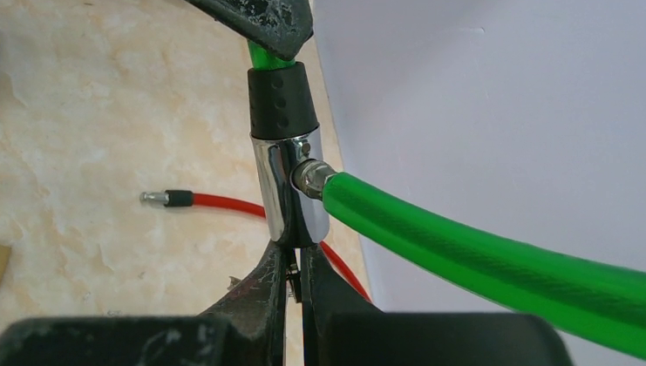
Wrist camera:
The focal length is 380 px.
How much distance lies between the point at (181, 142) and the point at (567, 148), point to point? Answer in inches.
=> 18.3 inches
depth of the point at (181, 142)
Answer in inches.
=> 15.7 inches
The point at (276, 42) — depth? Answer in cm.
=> 9.8 centimetres
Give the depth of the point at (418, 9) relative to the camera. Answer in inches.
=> 23.8 inches
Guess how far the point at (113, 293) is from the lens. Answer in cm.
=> 30.1 centimetres
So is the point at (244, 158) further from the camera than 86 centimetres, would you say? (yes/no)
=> no
